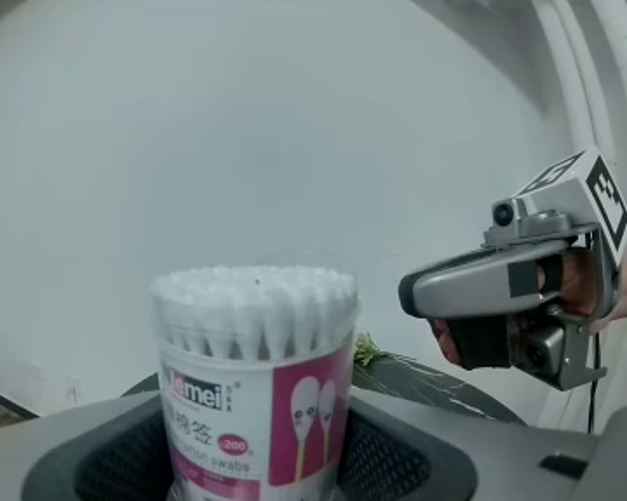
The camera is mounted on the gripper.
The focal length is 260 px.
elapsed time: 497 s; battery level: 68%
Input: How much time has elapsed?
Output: The elapsed time is 497 seconds.
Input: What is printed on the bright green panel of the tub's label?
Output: The panel on the tub's label is pink, not green, and it shows two cartoon cotton swabs with faces.
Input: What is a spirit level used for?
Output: A spirit level is used to check whether a surface is perfectly horizontal or vertical.
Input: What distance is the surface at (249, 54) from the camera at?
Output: That's 82.5 centimeters.
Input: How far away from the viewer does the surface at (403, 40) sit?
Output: 86.3 centimeters, roughly.
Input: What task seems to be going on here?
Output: Someone seems to be using hand-held grippers to pick up or move a tub of cotton swabs.
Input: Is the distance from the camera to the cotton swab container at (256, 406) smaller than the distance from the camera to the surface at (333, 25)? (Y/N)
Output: Y
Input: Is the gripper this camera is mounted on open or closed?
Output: It seems to be closed around the tub, with a dark, textured finger on each side of it.
